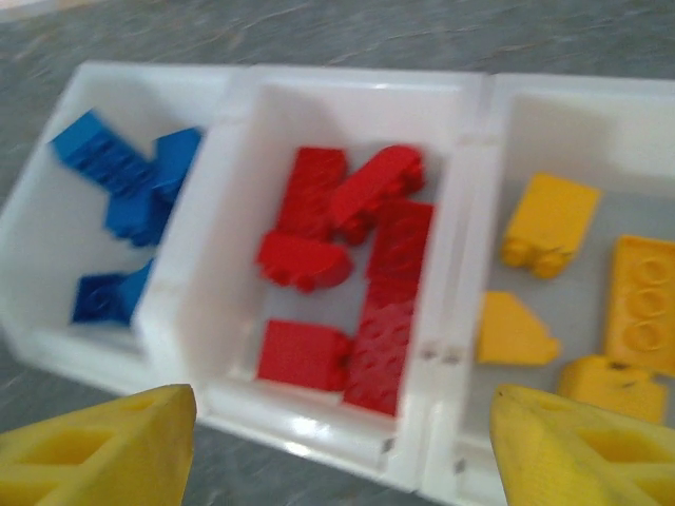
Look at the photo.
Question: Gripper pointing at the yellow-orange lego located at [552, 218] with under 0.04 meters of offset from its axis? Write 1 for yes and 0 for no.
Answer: 0

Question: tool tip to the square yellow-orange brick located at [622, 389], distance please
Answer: 0.14 meters

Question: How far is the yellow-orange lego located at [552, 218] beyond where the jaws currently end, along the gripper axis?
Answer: 0.12 meters

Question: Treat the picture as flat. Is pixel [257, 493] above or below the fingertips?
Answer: below

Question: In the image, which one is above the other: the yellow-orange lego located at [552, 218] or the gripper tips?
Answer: the yellow-orange lego located at [552, 218]

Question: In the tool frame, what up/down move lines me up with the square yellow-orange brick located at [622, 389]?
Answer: 0.05 meters down

